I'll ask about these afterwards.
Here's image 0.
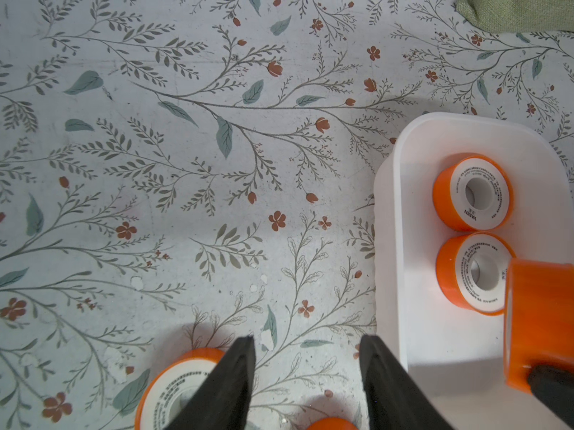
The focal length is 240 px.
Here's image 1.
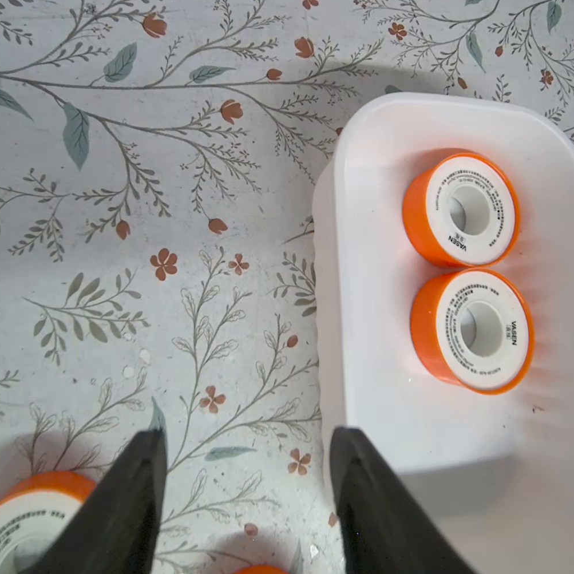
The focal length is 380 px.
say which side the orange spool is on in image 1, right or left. left
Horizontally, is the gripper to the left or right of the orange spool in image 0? left
